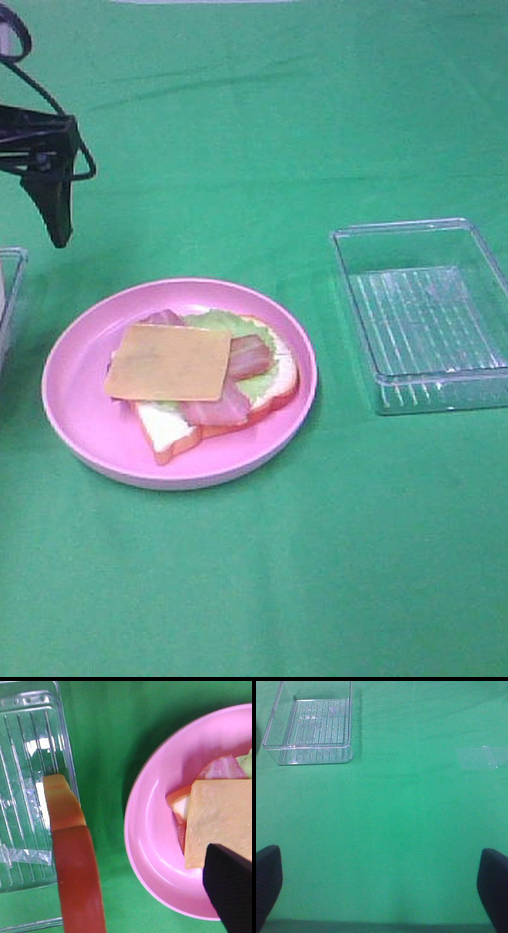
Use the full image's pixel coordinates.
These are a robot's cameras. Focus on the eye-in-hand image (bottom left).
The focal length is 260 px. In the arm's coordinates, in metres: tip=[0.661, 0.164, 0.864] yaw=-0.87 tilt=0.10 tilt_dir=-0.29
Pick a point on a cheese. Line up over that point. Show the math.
Cheese: at (227, 825)
Where the gripper would land: (100, 863)
Error right in the picture: about 0.120 m
Error up in the picture: about -0.023 m, ignoring height (the point only appears above the landing spot because of the viewpoint)
Picture right, in the arm's axes = (cos(yaw), sin(yaw)) = (cos(-0.87), sin(-0.87)) = (0.645, -0.764)
Picture up, in the arm's axes = (-sin(yaw), cos(yaw)) = (0.764, 0.645)
Move = error right * picture right + error up * picture up = 0.120 * (0.645, -0.764) + (-0.023) * (0.764, 0.645) = (0.060, -0.107) m
Goal = tip + move = (0.661, 0.164) + (0.060, -0.107) = (0.721, 0.057) m
Distance to move = sqrt(0.060^2 + (-0.107)^2) = 0.123 m
Lined up to begin with (within 0.02 m)? 0.123 >= 0.02, so no
